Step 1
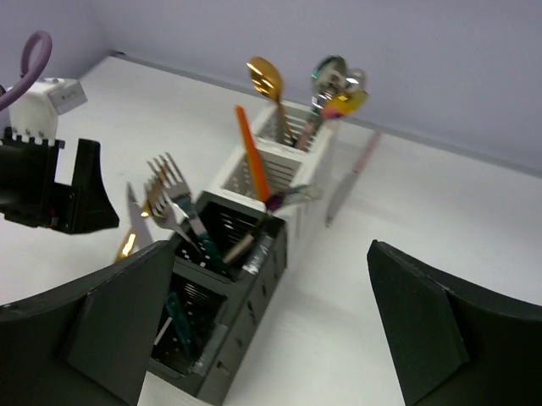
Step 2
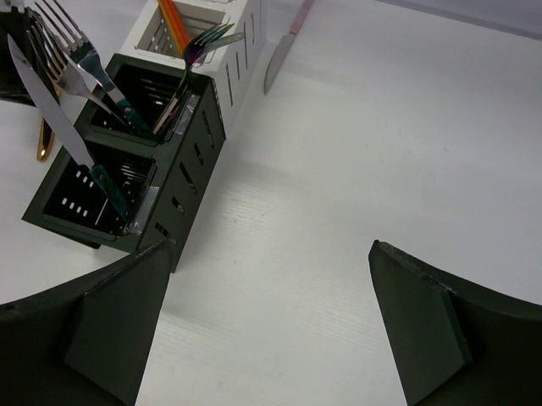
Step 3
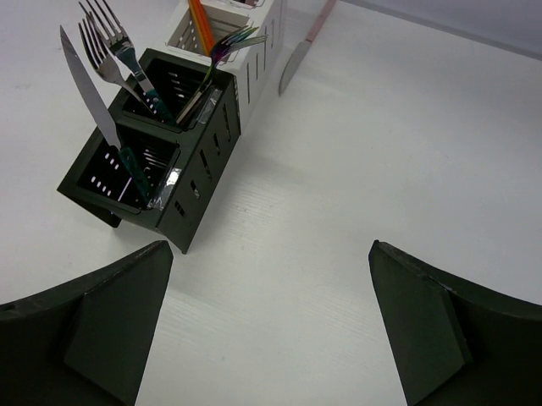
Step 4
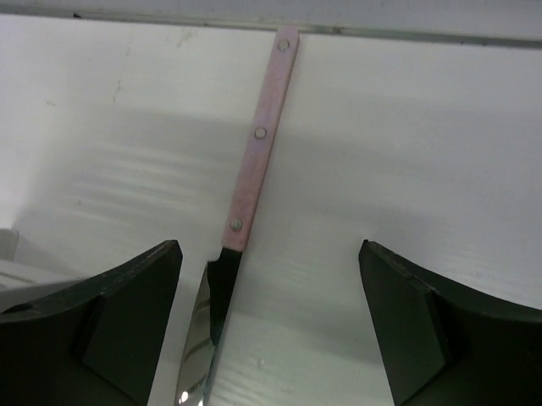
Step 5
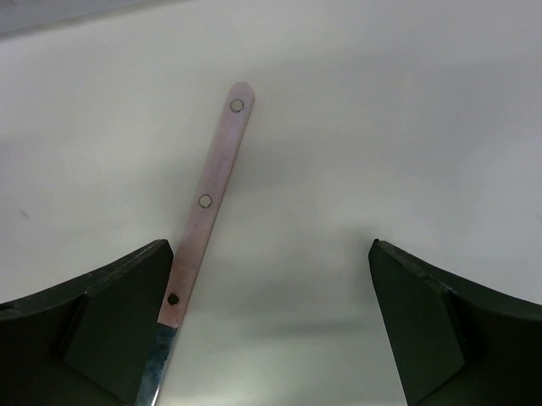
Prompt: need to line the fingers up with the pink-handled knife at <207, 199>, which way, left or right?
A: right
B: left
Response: B

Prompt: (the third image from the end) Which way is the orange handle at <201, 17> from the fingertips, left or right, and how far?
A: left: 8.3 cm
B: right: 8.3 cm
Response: A

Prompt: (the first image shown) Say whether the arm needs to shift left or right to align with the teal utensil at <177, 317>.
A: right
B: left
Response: B

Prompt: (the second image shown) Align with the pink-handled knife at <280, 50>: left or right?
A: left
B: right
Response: B

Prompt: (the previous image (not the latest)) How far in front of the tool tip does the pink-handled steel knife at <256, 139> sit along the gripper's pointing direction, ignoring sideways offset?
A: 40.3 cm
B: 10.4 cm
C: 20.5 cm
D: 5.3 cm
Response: D

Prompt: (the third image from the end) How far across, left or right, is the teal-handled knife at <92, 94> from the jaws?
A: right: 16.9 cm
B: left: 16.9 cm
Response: B

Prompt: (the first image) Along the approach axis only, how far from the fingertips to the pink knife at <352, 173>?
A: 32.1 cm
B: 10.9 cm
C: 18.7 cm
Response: A

